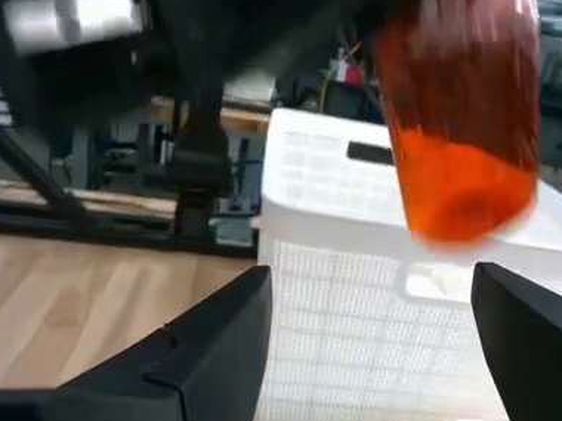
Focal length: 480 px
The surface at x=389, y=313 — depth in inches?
13.2 inches.
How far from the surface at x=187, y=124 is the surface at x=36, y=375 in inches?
12.4 inches.
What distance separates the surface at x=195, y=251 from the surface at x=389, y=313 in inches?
16.1 inches.
